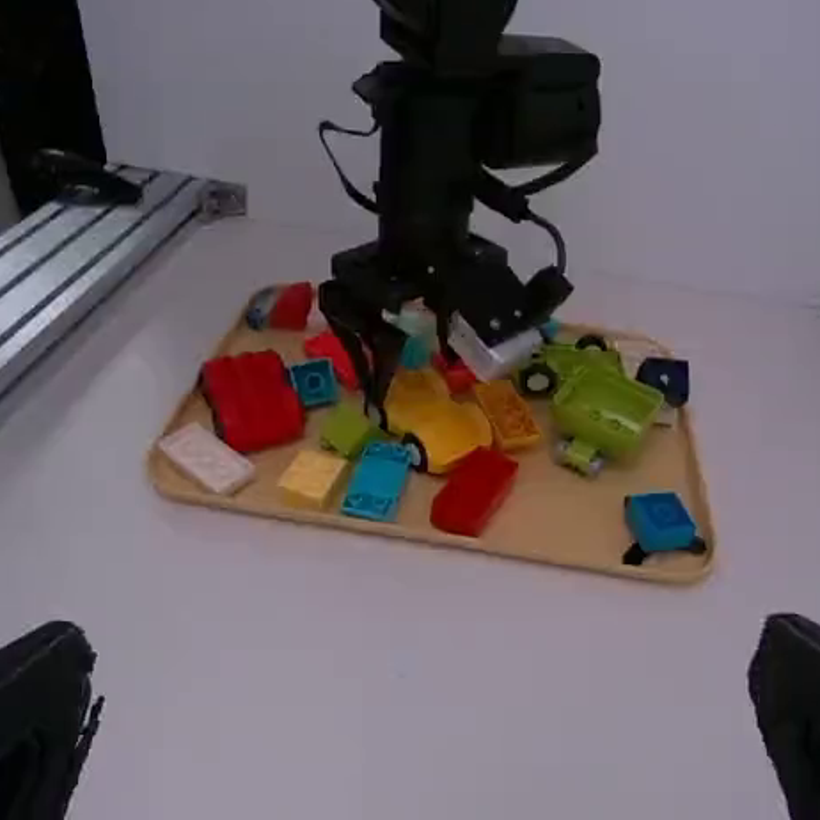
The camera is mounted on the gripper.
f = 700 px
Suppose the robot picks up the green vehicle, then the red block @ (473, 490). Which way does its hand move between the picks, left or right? Left.
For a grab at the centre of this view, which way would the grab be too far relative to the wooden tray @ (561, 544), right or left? Left.
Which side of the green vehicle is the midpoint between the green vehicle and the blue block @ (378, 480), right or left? Left.
